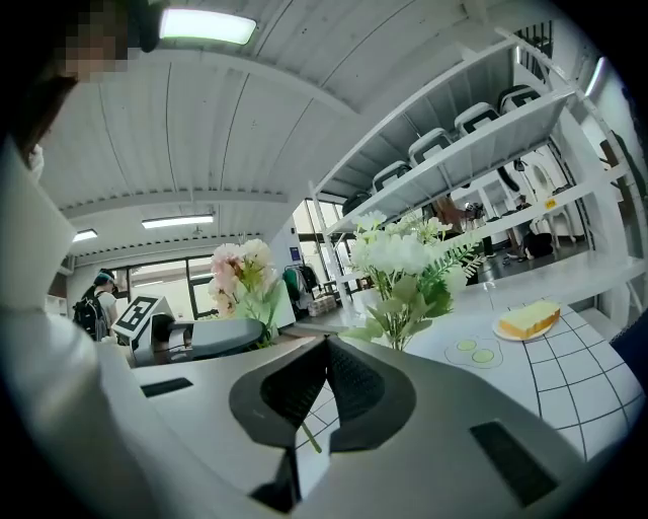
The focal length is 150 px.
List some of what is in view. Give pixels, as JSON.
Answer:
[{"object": "yellow slice", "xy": [528, 316]}]

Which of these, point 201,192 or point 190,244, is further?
point 190,244

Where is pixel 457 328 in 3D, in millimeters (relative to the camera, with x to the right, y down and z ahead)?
(408, 212, 367)

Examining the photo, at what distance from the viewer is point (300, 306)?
13.251ft

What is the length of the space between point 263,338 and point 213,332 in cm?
5.6

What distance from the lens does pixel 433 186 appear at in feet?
2.890

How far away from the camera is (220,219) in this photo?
2.845 metres

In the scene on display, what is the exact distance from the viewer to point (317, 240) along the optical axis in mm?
4833

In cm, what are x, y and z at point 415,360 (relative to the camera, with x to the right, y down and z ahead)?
(4.7, 5.2, 6.5)

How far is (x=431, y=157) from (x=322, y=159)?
2.048 metres

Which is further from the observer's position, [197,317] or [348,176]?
[197,317]

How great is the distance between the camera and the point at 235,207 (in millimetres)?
2675

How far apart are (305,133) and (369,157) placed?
4.047 feet

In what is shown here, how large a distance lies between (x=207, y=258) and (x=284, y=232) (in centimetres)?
224.0

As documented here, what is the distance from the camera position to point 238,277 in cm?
18.8

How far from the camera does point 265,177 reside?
227.1 cm

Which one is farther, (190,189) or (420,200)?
(190,189)

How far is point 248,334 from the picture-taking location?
139mm
